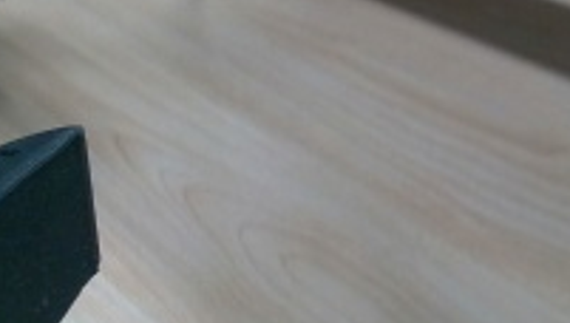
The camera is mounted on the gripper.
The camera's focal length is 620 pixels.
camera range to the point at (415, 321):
15.6 cm
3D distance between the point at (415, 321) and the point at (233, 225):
5.7 cm
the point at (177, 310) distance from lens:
16.0 cm
